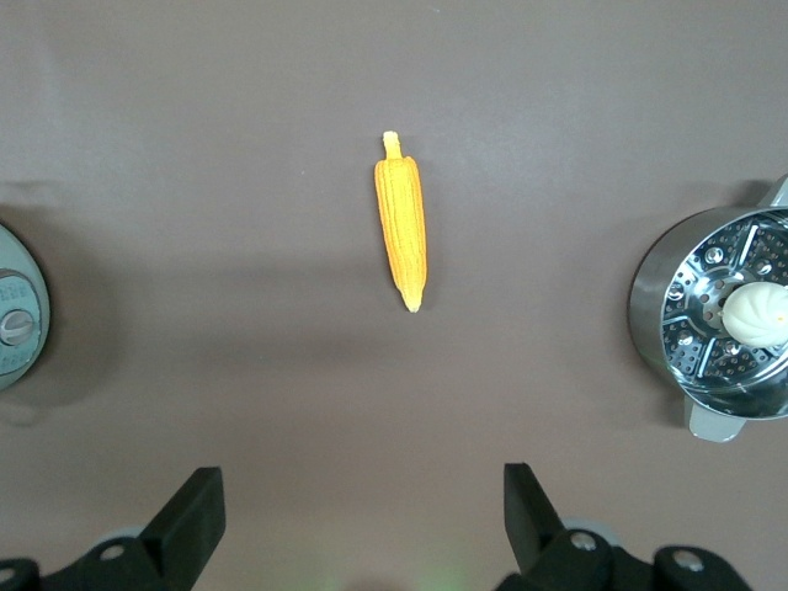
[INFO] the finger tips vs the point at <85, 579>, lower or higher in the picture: higher
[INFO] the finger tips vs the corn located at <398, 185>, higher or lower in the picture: lower
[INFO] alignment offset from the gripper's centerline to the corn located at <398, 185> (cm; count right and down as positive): 1.6, -14.0
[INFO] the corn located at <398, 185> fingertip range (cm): 40.1
